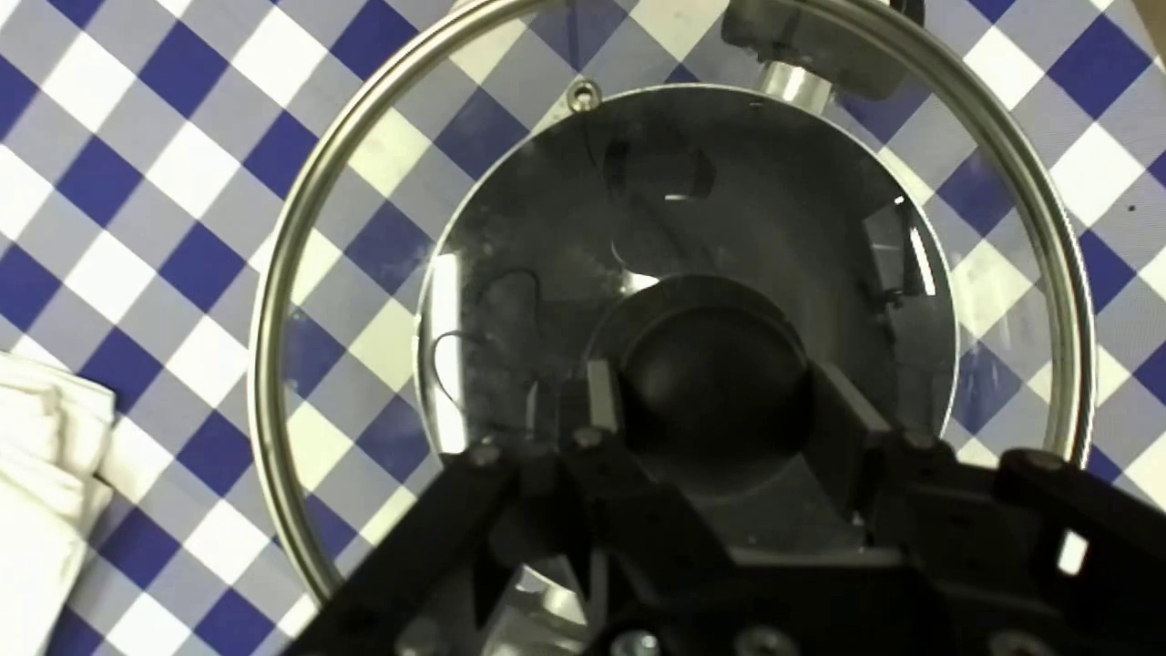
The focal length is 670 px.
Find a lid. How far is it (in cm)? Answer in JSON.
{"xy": [605, 167], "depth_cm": 20.2}
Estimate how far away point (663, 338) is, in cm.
15.5
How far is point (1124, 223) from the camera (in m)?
0.390
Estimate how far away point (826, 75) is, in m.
0.207
